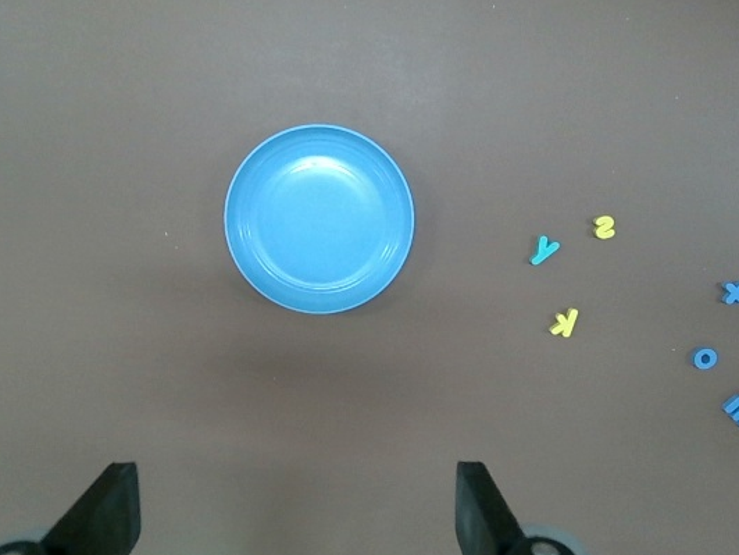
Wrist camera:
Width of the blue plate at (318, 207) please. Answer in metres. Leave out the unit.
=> 0.195
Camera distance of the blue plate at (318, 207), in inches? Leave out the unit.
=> 22.6
